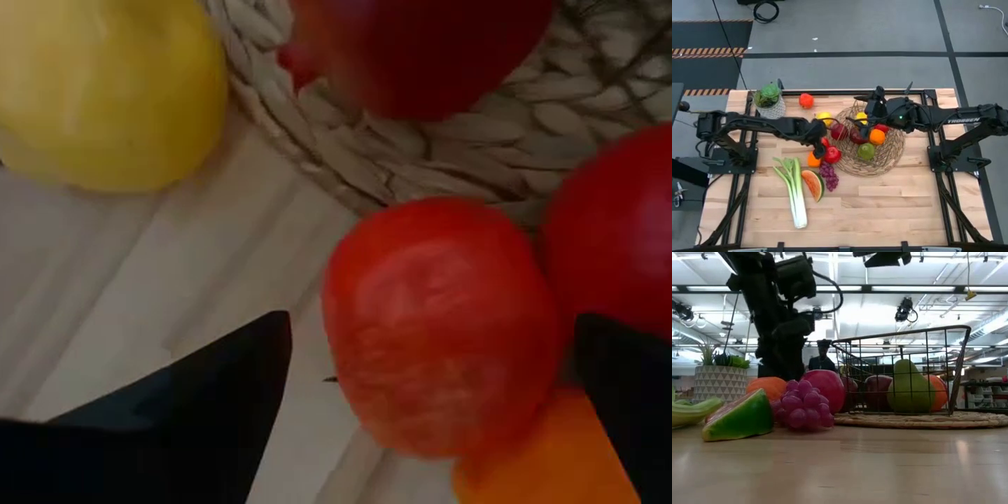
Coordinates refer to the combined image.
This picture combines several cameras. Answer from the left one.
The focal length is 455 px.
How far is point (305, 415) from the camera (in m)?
0.17
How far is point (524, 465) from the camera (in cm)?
12.3
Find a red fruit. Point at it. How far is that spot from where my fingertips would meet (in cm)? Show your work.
Where the fingertips would meet: pixel (440, 335), depth: about 11.0 cm
Red fruit: pixel (435, 322), depth: about 11.0 cm
Ahead = object depth - fingertip depth = 11.0 - 11.0 = 0.0 cm
Right of the fingertips: about -0.1 cm
Down from the fingertips: about -0.3 cm
Total distance = sqrt(ahead^2 + right^2 + down^2) = sqrt(0.0^2 + (-0.1)^2 + (-0.3)^2) = 0.3 cm
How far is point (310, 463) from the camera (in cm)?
17.2
